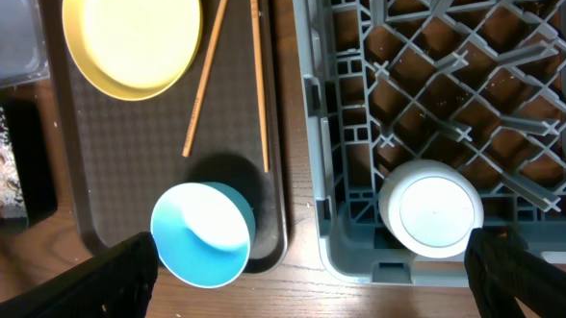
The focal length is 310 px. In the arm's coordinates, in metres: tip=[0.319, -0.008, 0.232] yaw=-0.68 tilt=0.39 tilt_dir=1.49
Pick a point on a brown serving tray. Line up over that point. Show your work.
Brown serving tray: at (122, 135)
Where the gripper would land: (358, 153)
Offset right in the image ~ -0.297 m
Offset up in the image ~ 0.011 m
Image right, in the arm's axes = (cos(yaw), sin(yaw)) = (cos(-0.68), sin(-0.68)) = (0.778, -0.629)
Image up, in the arm's axes = (-sin(yaw), cos(yaw)) = (0.629, 0.778)
Move = offset right * image right + offset up * image up = -0.297 * (0.778, -0.629) + 0.011 * (0.629, 0.778) = (-0.224, 0.195) m
Goal = tip + move = (0.319, -0.008) + (-0.224, 0.195) = (0.095, 0.187) m
Length of the move = sqrt((-0.224)**2 + 0.195**2) = 0.297 m
Lined up before moving (within 0.02 m)? 0.297 >= 0.02, so no
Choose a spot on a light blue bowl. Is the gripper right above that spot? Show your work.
Light blue bowl: at (204, 247)
Where the gripper would land: (358, 153)
Offset right in the image ~ -0.181 m
Offset up in the image ~ -0.120 m
Image right, in the arm's axes = (cos(yaw), sin(yaw)) = (cos(-0.68), sin(-0.68)) = (0.778, -0.629)
Image up, in the arm's axes = (-sin(yaw), cos(yaw)) = (0.629, 0.778)
Move = offset right * image right + offset up * image up = -0.181 * (0.778, -0.629) + (-0.120) * (0.629, 0.778) = (-0.216, 0.020) m
Goal = tip + move = (0.319, -0.008) + (-0.216, 0.020) = (0.103, 0.012) m
Length of the move = sqrt((-0.216)**2 + 0.020**2) = 0.217 m
Lined up (within 0.02 m)? 0.217 >= 0.02, so no
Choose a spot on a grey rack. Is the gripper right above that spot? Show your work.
Grey rack: at (456, 61)
Where the gripper would land: (358, 153)
Offset right in the image ~ 0.072 m
Offset up in the image ~ 0.079 m
Image right, in the arm's axes = (cos(yaw), sin(yaw)) = (cos(-0.68), sin(-0.68)) = (0.778, -0.629)
Image up, in the arm's axes = (-sin(yaw), cos(yaw)) = (0.629, 0.778)
Move = offset right * image right + offset up * image up = 0.072 * (0.778, -0.629) + 0.079 * (0.629, 0.778) = (0.106, 0.016) m
Goal = tip + move = (0.319, -0.008) + (0.106, 0.016) = (0.425, 0.008) m
Length of the move = sqrt(0.106**2 + 0.016**2) = 0.107 m
Lined up (within 0.02 m)? 0.107 >= 0.02, so no
